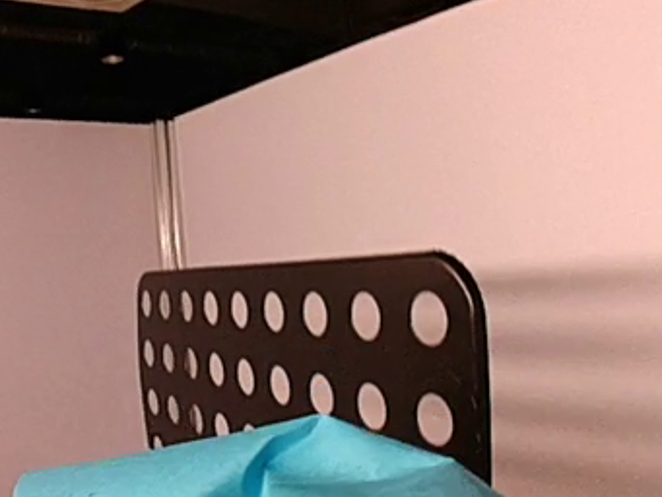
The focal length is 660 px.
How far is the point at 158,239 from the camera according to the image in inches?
41.25

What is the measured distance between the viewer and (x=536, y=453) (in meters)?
0.652

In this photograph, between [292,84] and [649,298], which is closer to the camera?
[649,298]

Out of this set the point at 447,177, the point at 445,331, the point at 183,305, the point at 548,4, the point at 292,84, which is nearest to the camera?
the point at 445,331

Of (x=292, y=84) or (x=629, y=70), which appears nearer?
(x=629, y=70)

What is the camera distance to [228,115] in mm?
963

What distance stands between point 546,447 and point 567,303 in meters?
0.151

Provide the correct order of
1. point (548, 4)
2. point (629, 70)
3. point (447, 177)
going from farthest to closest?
point (447, 177), point (548, 4), point (629, 70)

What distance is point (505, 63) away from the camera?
2.132ft

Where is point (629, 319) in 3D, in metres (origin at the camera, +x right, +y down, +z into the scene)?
(0.282, 0.069, 0.581)

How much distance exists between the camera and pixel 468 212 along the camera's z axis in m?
0.699

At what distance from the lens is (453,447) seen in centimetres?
26.1

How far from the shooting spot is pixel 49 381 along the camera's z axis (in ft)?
2.926

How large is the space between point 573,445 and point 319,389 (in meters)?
0.399

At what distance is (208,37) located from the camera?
4.288 meters

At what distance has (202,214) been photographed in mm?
1021

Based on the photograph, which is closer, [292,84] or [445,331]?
[445,331]

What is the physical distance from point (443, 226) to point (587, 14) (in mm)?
274

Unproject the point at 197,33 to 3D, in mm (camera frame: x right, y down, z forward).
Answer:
(-880, -1430, 4189)

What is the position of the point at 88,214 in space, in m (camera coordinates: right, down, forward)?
(-0.367, -0.049, 0.956)

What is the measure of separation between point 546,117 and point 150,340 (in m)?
0.429

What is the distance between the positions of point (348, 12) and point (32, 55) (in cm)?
217.1

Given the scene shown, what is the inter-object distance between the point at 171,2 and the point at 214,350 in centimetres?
366.2
